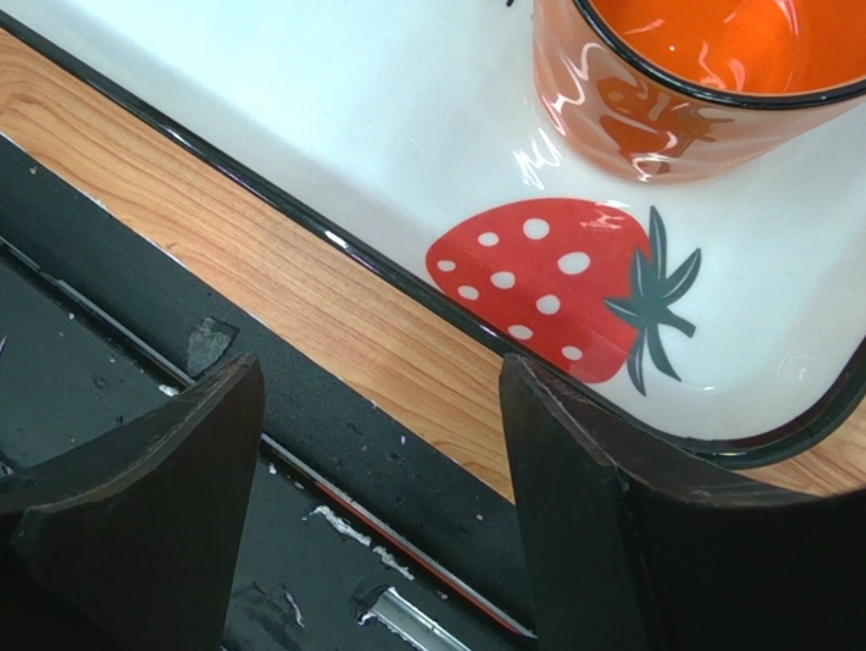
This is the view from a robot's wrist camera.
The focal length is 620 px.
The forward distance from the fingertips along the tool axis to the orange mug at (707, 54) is 10.0 centimetres.
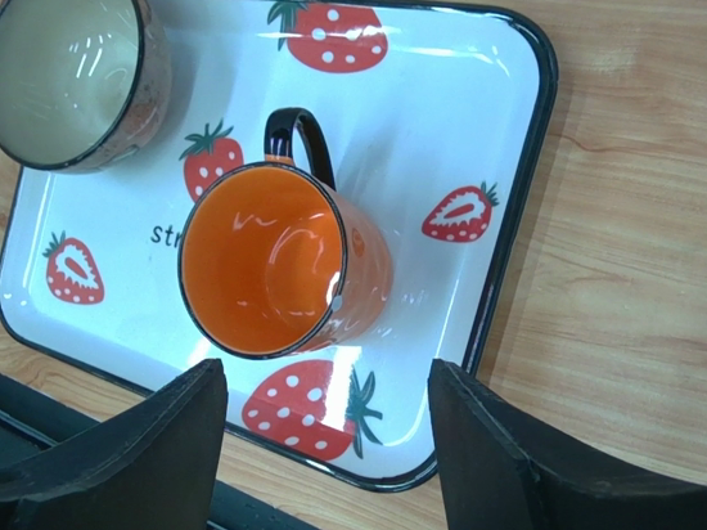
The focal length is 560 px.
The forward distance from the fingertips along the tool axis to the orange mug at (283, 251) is 15.5 centimetres.
